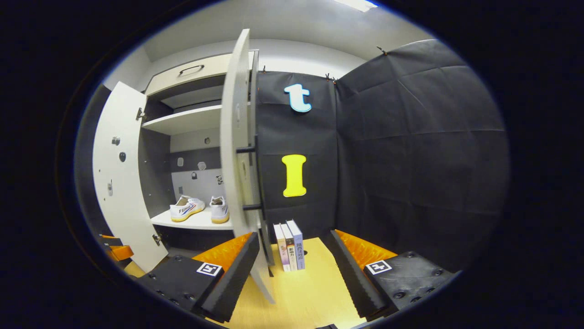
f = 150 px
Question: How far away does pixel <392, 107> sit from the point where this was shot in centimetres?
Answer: 56.0

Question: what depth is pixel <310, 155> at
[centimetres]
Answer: 96.6

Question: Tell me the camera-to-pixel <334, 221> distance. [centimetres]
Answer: 102.9

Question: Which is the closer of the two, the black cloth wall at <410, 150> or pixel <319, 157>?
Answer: black cloth wall at <410, 150>

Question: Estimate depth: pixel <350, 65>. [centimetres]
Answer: 109.8

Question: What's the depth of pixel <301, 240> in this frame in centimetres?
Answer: 49.4

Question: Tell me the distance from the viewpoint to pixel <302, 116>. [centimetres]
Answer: 95.4

